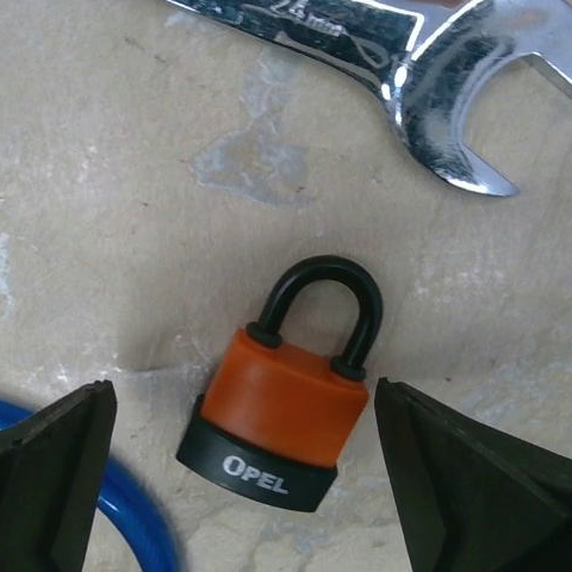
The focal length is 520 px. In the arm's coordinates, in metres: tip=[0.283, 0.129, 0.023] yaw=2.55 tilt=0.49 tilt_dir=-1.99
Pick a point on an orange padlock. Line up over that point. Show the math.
Orange padlock: pixel (279, 405)
Spot straight below the gripper: (245, 384)
Error right in the image ≈ 0.010 m
Error up in the image ≈ -0.002 m
Image right, in the arm's axes = (cos(yaw), sin(yaw)) = (cos(2.55), sin(2.55)) = (-0.830, 0.558)
Image up, in the arm's axes = (-sin(yaw), cos(yaw)) = (-0.558, -0.830)
Move = error right * image right + error up * image up = 0.010 * (-0.830, 0.558) + (-0.002) * (-0.558, -0.830) = (-0.007, 0.007) m
Goal = tip + move = (0.283, 0.129) + (-0.007, 0.007) = (0.276, 0.136) m
Length of the move = sqrt((-0.007)^2 + 0.007^2) = 0.010 m
Lined up before the move (within 0.02 m)? 0.010 < 0.02, so yes
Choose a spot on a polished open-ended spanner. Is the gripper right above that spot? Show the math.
Polished open-ended spanner: pixel (423, 48)
Spot straight below the gripper: (245, 384)
Error right in the image ≈ 0.042 m
Error up in the image ≈ 0.088 m
Image right, in the arm's axes = (cos(yaw), sin(yaw)) = (cos(2.55), sin(2.55)) = (-0.830, 0.558)
Image up, in the arm's axes = (-sin(yaw), cos(yaw)) = (-0.558, -0.830)
Move = error right * image right + error up * image up = 0.042 * (-0.830, 0.558) + 0.088 * (-0.558, -0.830) = (-0.084, -0.050) m
Goal = tip + move = (0.283, 0.129) + (-0.084, -0.050) = (0.199, 0.079) m
Length of the move = sqrt((-0.084)^2 + (-0.050)^2) = 0.098 m
Lined up (within 0.02 m)? 0.098 >= 0.02, so no
